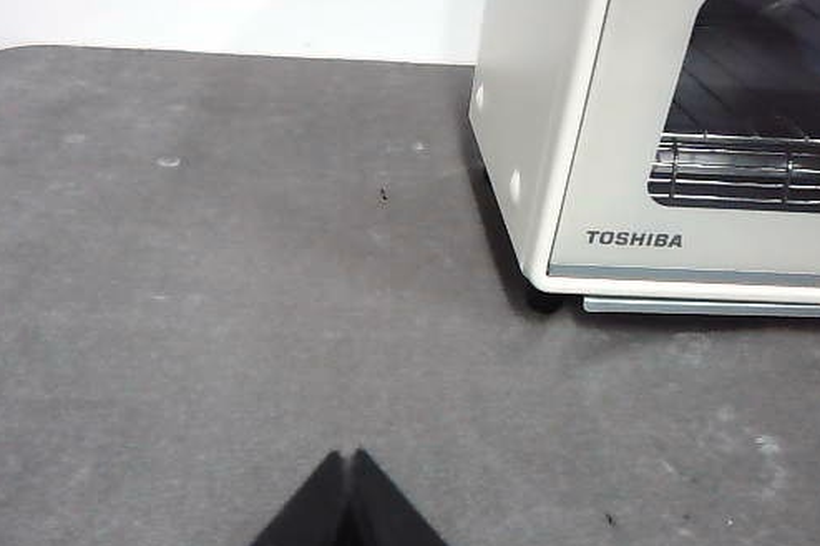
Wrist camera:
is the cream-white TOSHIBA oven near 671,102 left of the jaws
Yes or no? No.
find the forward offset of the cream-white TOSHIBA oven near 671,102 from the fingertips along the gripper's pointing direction About 19.4cm.
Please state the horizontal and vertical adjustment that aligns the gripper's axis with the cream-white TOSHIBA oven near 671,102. Right by 12.3cm / up by 3.7cm.
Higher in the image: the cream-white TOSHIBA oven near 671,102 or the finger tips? The cream-white TOSHIBA oven near 671,102.
